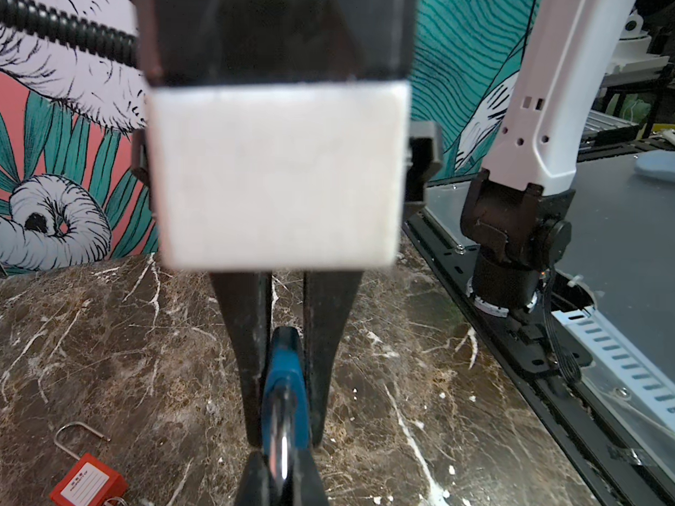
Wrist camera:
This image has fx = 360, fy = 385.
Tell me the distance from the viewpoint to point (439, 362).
approx. 0.401 m
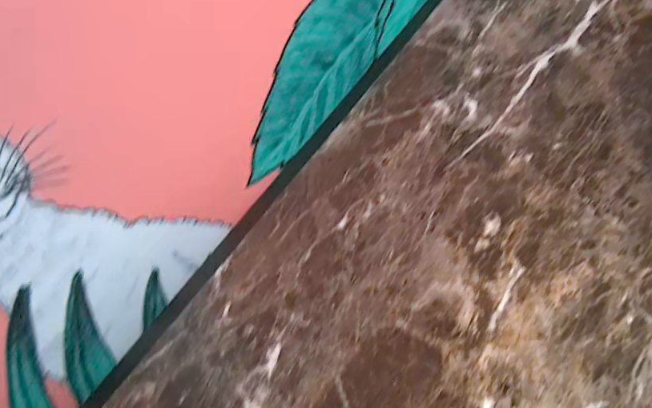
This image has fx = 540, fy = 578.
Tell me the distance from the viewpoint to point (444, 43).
approx. 0.468 m
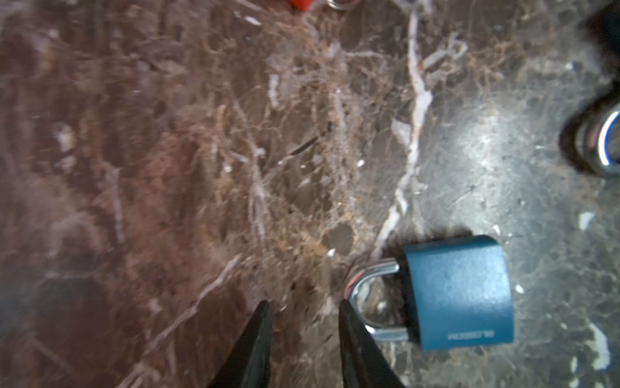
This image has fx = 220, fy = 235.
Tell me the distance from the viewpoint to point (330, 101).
approx. 0.111 m
